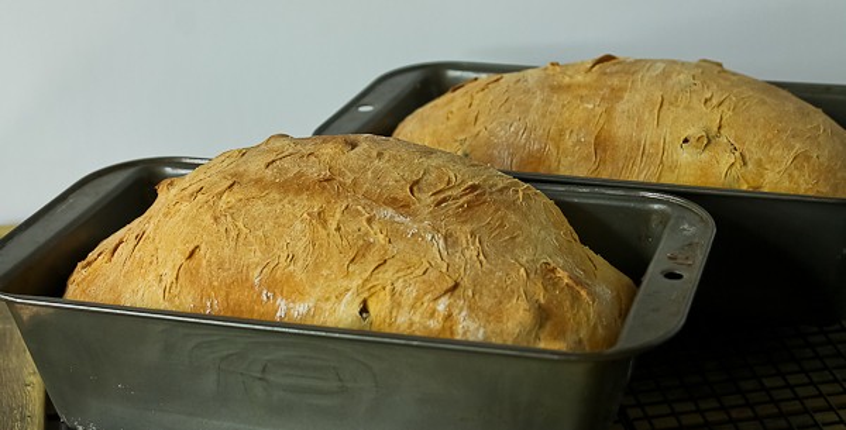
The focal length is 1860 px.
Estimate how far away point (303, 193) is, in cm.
73.6
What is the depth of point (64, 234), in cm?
78.1
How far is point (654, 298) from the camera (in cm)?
67.7
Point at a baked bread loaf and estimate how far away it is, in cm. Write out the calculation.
Location: (361, 246)
Edge pixels: (103, 241), (632, 284)
Span in the image = sqrt((632 - 103)^2 + (284 - 241)^2) = 531 px
Real span ≈ 20.5 cm
Distance = focal length * real span / span in the image = 1860 * 20.5 / 531 = 71.8 cm
